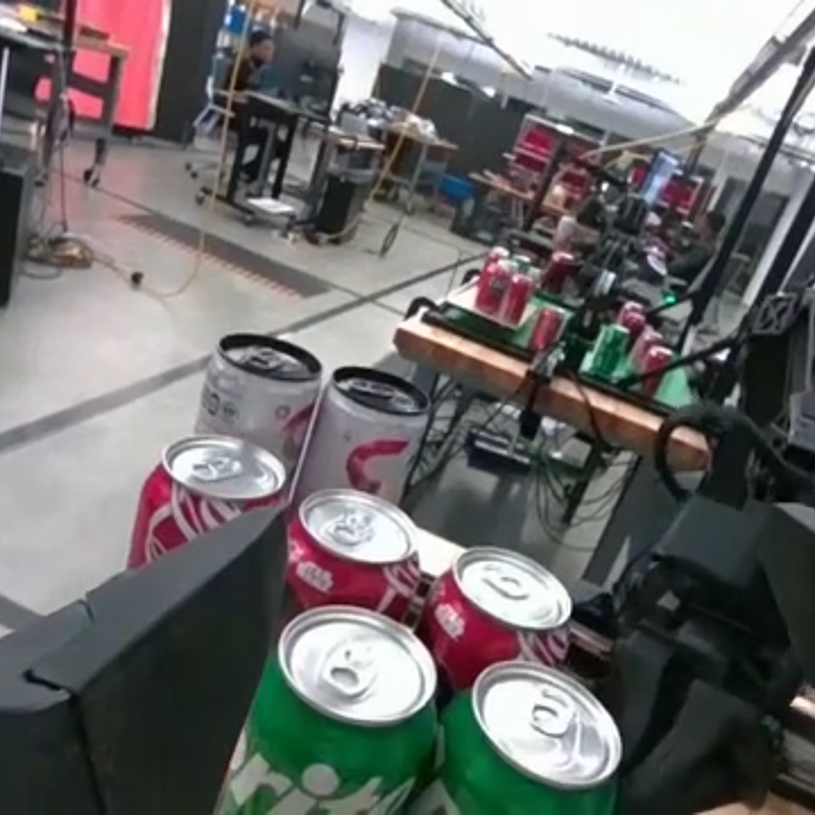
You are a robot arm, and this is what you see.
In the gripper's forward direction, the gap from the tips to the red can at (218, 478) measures 7.7in.
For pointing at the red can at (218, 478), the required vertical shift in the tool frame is down.
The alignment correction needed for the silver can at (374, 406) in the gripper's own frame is 2.3in to the left and 2.7in down.
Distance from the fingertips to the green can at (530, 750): 6.2in.
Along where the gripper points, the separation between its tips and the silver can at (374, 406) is 10.0in.
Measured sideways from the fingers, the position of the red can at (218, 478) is 4.7in to the left.
